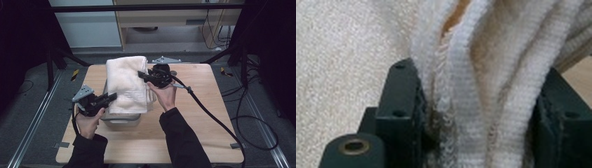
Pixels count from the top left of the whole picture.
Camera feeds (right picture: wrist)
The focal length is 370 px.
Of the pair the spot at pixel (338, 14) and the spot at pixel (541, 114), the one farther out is the spot at pixel (338, 14).
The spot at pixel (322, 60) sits 97 mm from the camera.
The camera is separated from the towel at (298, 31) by 99 mm.
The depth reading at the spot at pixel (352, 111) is 94 mm.
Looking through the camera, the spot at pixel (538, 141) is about 80 mm away.
